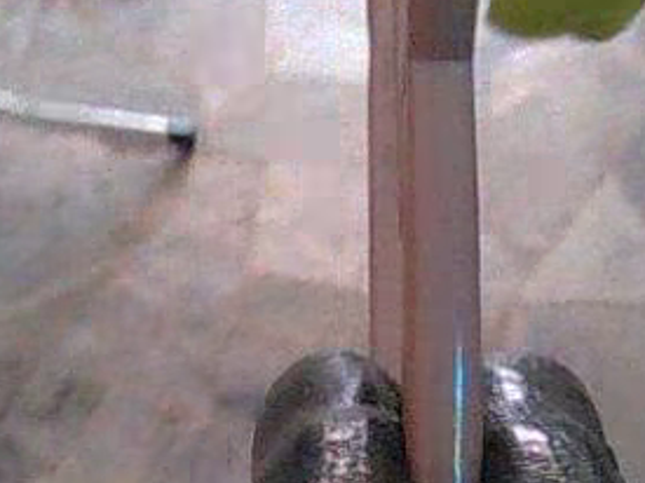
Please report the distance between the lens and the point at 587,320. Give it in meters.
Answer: 0.890
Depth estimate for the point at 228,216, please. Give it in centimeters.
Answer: 101.3
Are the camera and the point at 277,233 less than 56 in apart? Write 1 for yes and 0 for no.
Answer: 1
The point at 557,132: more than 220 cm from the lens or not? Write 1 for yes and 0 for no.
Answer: 0
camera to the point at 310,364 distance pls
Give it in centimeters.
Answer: 8.3
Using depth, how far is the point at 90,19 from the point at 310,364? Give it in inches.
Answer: 47.7
